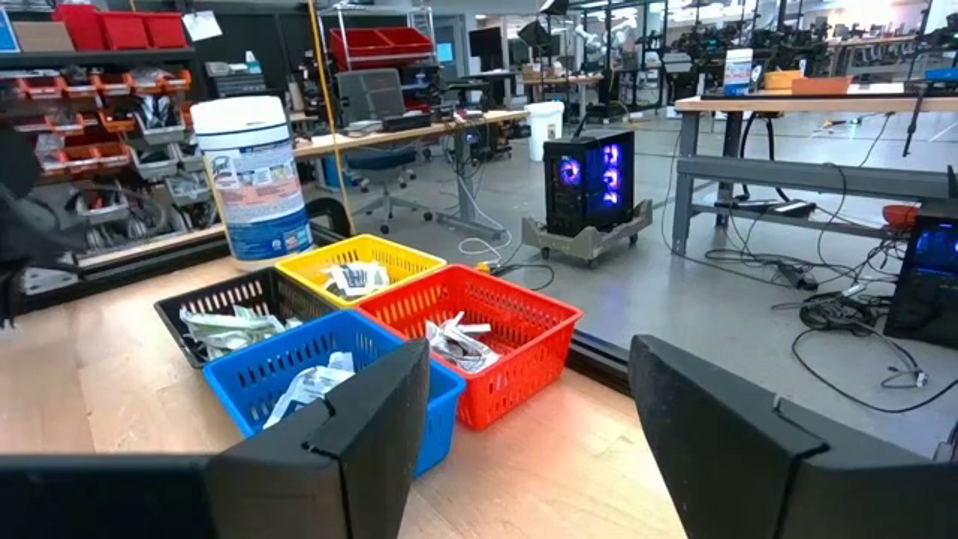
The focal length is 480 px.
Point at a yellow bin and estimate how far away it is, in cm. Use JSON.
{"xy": [407, 262], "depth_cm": 51.9}
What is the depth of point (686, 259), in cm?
274.3
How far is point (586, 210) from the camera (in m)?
2.75
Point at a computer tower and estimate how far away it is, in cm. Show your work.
Pixel: (590, 162)
Endpoints: (589, 132), (589, 225)
Size in the image = 225 - 132 = 93 px
Physical size: about 51.8 cm
Depth = focal length * physical size / size in the image = 480 * 51.8 / 93 = 267.4 cm
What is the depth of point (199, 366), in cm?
38.8
